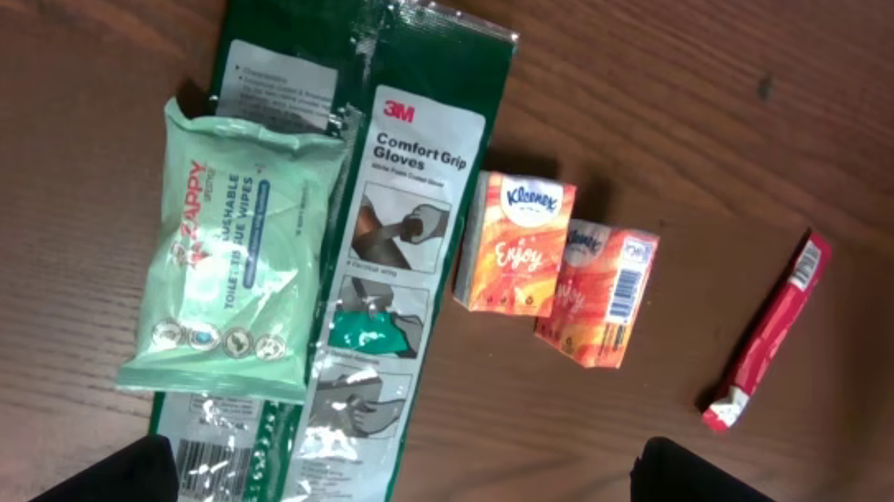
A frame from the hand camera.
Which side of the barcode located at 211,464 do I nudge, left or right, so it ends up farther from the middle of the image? right
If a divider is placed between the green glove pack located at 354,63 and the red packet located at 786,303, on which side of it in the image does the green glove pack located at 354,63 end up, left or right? left
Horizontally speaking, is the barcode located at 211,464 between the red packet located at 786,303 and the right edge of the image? no
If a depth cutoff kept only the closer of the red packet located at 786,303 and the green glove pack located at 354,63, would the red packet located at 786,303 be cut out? yes
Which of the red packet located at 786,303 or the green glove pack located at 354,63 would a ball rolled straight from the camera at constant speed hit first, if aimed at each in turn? the green glove pack
